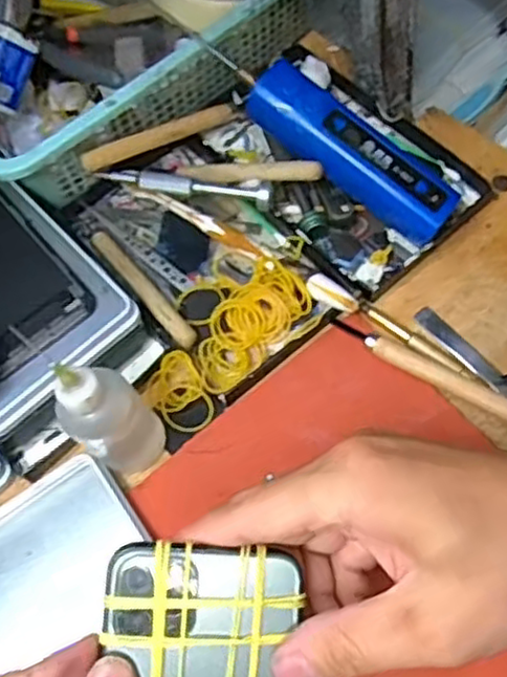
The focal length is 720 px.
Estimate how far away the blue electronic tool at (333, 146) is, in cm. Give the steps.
Edge pixels: (193, 36), (448, 220)
Physical size across the line of sight ~ 18.0 cm
Size in the image = sqrt((448 - 193)**2 + (220 - 36)**2) = 314 px
Depth = focal length * physical size / size in the image = 720 * 18.0 / 314 = 41.3 cm
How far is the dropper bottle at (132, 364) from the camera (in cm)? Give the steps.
Edge pixels: (14, 466), (156, 335)
Physical size across the line of sight ~ 9.0 cm
Size in the image = sqrt((156 - 14)**2 + (466 - 335)**2) = 193 px
Depth = focal length * physical size / size in the image = 720 * 9.0 / 193 = 33.6 cm
